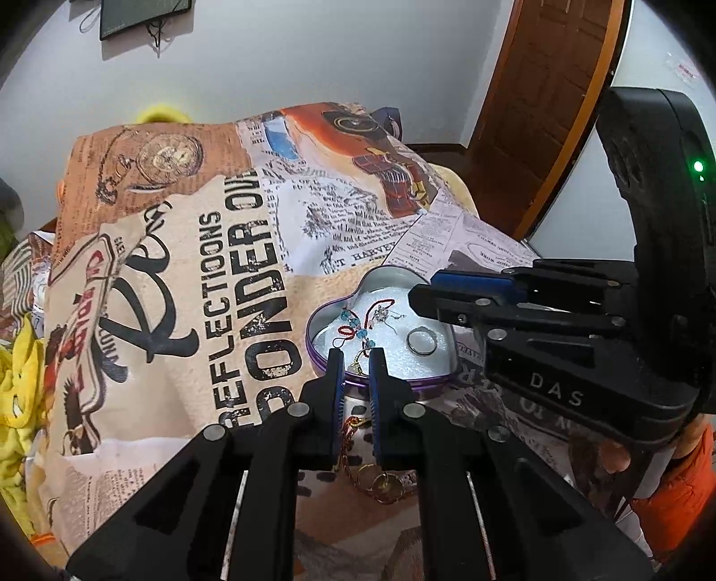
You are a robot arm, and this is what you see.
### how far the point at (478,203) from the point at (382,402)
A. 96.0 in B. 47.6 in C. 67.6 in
C. 67.6 in

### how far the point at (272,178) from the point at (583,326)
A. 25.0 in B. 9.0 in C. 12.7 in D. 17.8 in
C. 12.7 in

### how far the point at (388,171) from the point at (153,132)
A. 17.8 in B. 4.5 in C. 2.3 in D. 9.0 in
A. 17.8 in

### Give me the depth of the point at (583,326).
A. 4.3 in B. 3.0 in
B. 3.0 in

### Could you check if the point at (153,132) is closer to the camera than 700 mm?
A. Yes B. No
A. Yes

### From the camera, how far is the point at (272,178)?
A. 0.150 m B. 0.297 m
B. 0.297 m

